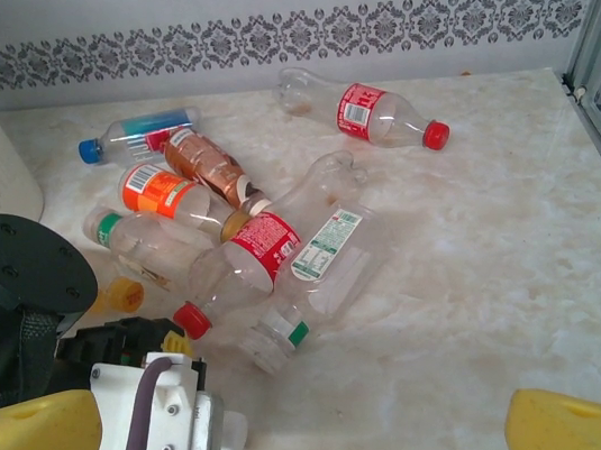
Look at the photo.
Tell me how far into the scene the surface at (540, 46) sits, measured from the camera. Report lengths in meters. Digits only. 0.627
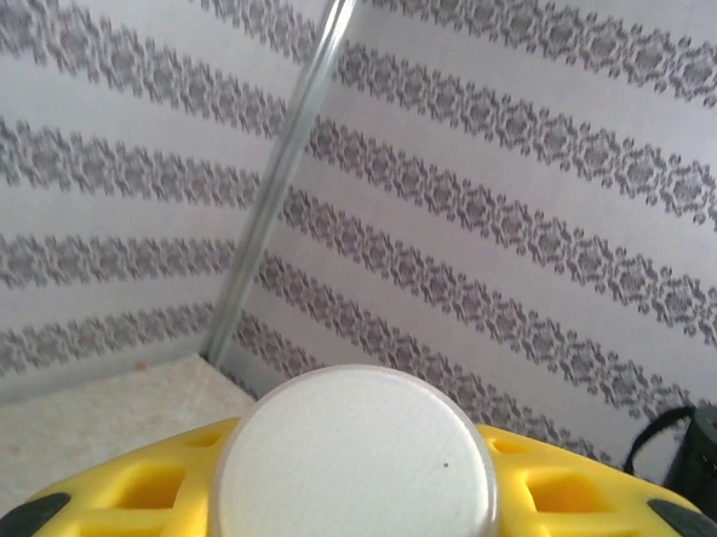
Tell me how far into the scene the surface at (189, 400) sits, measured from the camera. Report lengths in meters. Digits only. 0.786
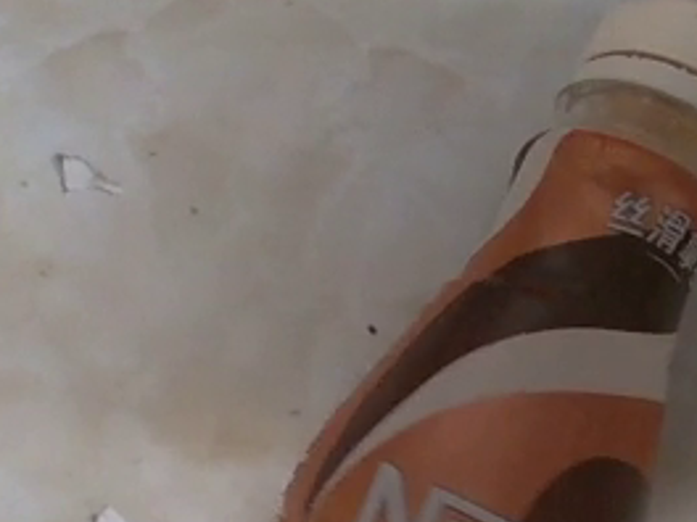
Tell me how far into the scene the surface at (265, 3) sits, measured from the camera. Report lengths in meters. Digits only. 0.215
